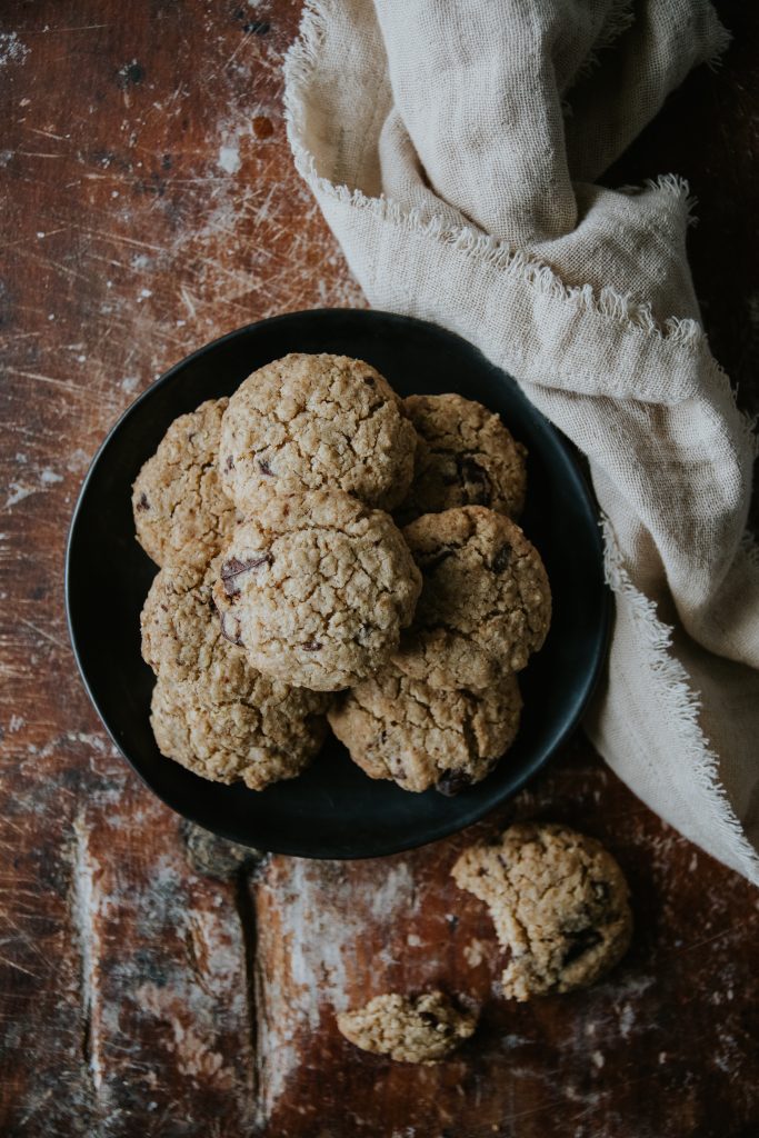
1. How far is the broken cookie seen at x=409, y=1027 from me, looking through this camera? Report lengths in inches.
20.9 inches
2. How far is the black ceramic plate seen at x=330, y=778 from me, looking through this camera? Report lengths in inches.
20.1 inches
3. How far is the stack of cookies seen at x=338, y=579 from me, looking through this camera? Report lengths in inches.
16.5 inches
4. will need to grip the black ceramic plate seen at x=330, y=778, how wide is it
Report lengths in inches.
8.2 inches
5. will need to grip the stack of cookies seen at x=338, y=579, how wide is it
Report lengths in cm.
15.4 centimetres
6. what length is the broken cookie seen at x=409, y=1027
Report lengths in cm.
5.6 centimetres
